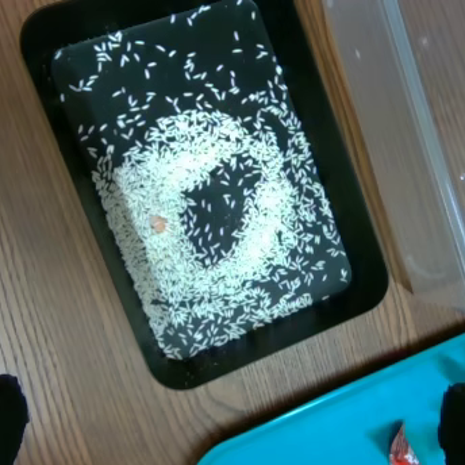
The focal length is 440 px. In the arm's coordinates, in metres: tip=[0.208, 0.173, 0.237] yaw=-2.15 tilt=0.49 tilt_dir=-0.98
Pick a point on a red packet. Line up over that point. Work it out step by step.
Red packet: at (399, 454)
Spot straight below the gripper: (165, 286)
Offset right in the image ≈ 0.192 m
Offset up in the image ≈ -0.140 m
Image right, in the arm's axes = (cos(yaw), sin(yaw)) = (cos(-2.15), sin(-2.15)) = (-0.547, -0.837)
Image up, in the arm's axes = (-sin(yaw), cos(yaw)) = (0.837, -0.547)
Move = offset right · image right + offset up · image up = 0.192 · (-0.547, -0.837) + (-0.140) · (0.837, -0.547) = (-0.222, -0.084) m
Target = tip + move = (0.208, 0.173) + (-0.222, -0.084) = (-0.014, 0.089) m
Distance to move = √((-0.222)² + (-0.084)²) = 0.237 m
Lined up before the move (within 0.02 m)? 0.237 ≥ 0.02, so no
